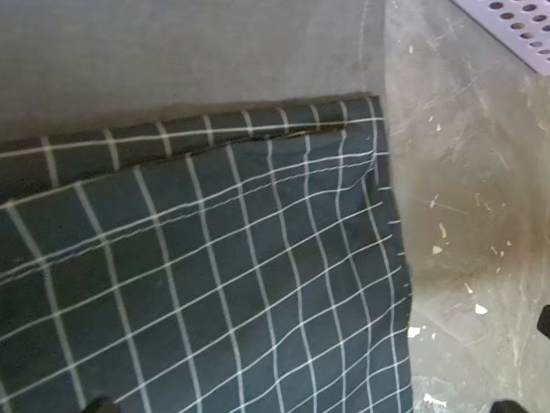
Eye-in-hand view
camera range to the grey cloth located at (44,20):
5 inches
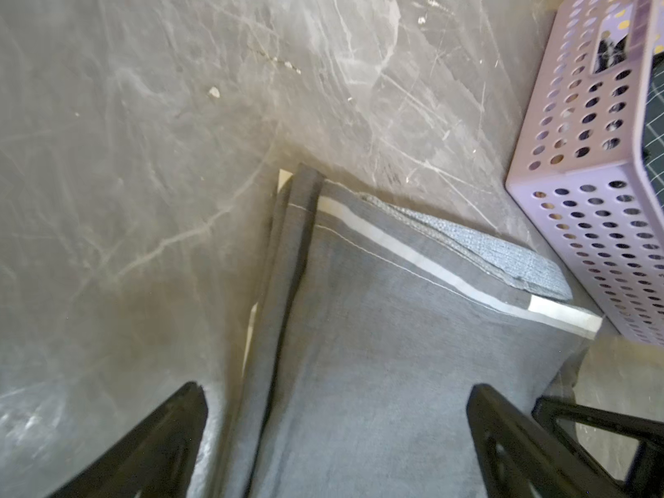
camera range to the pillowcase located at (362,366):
6 inches
